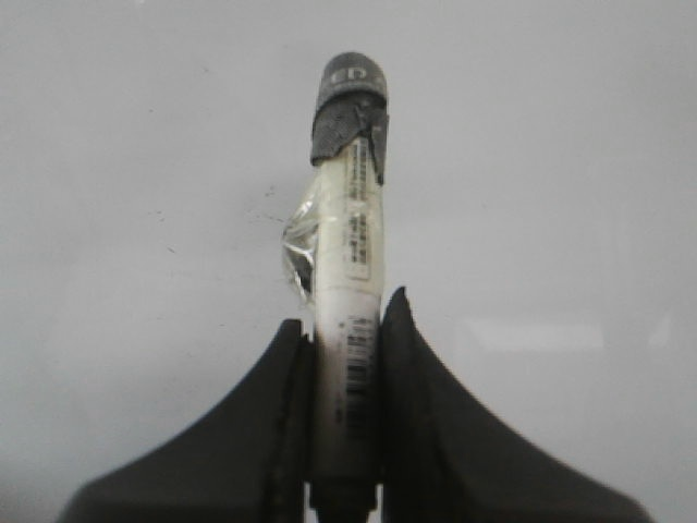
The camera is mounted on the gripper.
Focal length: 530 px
### I want to know how far the point at 149,59 is from the camera.
(A) 45.5 cm
(B) 11.7 cm
(C) 23.0 cm
(D) 89.9 cm
C

### What's the distance to the point at 389,214 from the camera position?
(A) 25.4 cm
(B) 8.5 cm
(C) 44.0 cm
(D) 14.7 cm
A

### does the point at 271,306 exceed 65 cm in distance from the camera
(A) No
(B) Yes
A

### Depth of the point at 292,498 from the viewer?
(A) 7.7 cm
(B) 14.7 cm
A

### i need the depth for the point at 518,106
(A) 23.1 cm
(B) 45.9 cm
A

### Checking: how far is the point at 86,63 from my camera right now?
(A) 110.4 cm
(B) 240.9 cm
(C) 23.2 cm
(D) 50.6 cm
C

